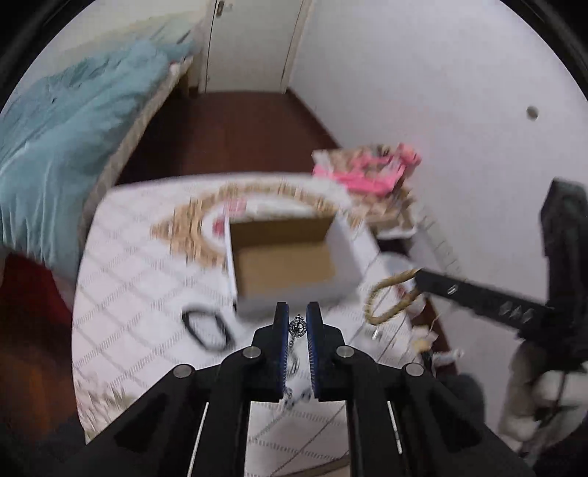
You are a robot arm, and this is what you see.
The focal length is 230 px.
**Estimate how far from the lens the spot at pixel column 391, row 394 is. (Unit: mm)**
Roughly 65 millimetres

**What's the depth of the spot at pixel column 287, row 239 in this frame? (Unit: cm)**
Roughly 38.0 centimetres

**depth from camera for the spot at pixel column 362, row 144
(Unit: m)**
Roughly 1.142 metres

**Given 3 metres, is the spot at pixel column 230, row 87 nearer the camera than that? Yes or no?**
Yes

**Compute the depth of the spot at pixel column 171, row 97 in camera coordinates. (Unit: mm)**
Roughly 1582 millimetres

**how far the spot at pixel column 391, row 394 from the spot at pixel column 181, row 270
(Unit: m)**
Roughly 0.331 metres

